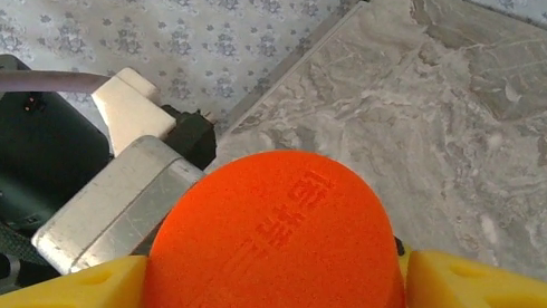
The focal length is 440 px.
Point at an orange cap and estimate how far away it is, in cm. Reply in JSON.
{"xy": [272, 276], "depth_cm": 8.1}
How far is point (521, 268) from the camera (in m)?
0.431
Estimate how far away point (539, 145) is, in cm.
49.1
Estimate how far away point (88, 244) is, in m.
0.105
